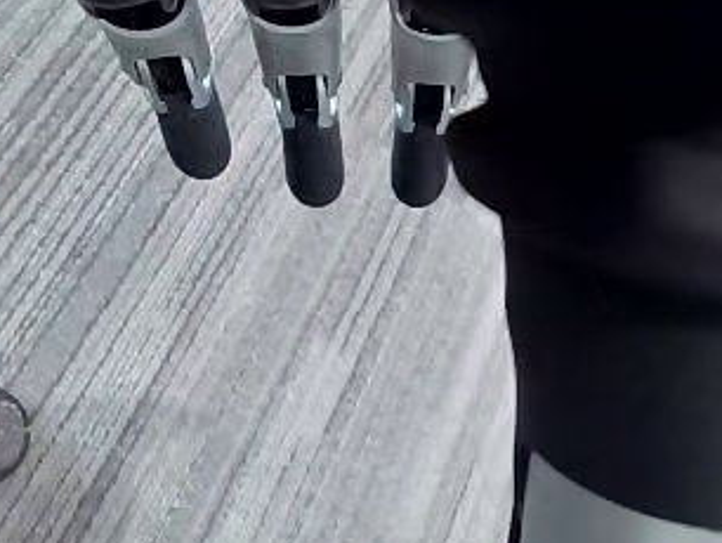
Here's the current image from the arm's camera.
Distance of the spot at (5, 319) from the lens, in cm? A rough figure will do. It's 41 centimeters away.
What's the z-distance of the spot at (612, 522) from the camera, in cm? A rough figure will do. Maybe 6 centimeters.
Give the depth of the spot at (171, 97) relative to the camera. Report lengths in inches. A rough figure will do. 6 inches, roughly.
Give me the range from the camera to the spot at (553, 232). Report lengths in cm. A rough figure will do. It's 6 centimeters away.
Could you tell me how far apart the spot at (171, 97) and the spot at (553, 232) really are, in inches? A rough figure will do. approx 5 inches
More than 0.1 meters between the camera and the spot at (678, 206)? No
